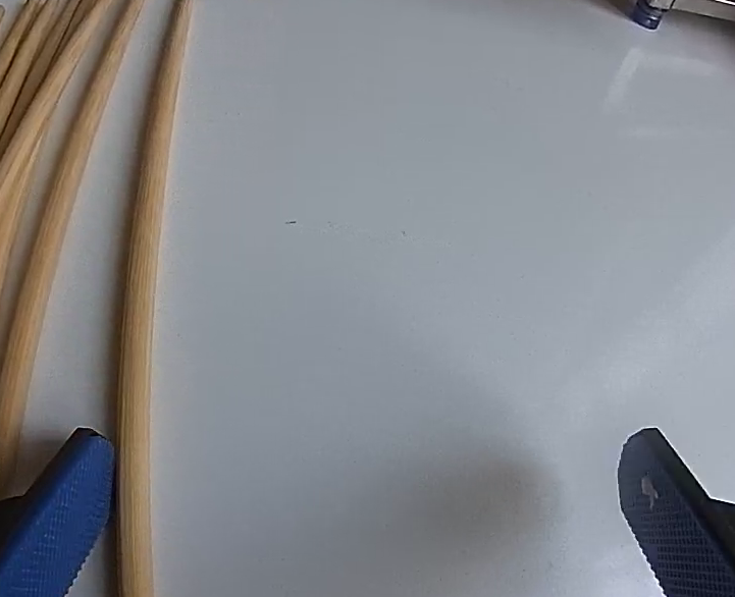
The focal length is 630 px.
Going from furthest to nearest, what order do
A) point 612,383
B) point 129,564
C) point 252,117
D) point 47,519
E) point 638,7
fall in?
point 638,7, point 252,117, point 612,383, point 129,564, point 47,519

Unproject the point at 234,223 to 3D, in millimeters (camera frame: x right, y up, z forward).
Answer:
(-31, 18, 145)

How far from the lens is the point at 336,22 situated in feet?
0.612

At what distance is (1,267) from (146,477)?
6.0 cm

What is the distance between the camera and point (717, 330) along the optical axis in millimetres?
149

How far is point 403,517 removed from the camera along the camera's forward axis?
118 millimetres

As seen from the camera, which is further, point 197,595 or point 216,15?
point 216,15

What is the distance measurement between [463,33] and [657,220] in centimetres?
8.8

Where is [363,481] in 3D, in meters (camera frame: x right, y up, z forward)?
(-0.001, -0.036, 0.121)

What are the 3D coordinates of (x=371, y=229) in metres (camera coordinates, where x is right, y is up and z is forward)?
(0.001, 0.016, 0.150)

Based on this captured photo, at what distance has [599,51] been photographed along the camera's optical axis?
7.85 inches

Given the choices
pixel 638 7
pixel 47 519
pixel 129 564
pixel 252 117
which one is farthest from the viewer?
pixel 638 7

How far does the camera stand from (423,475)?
0.123 metres

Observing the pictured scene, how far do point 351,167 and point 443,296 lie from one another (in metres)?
0.042

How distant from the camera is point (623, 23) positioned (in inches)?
8.33

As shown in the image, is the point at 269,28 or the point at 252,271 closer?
the point at 252,271

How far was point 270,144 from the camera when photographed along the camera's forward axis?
0.159 meters

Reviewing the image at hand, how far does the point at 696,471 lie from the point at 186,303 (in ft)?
0.408

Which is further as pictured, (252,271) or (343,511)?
(252,271)

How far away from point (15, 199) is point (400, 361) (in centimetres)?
10.0

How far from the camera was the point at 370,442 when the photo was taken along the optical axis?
12.5cm

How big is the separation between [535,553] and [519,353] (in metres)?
0.045

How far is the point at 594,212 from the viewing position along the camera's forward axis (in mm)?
162
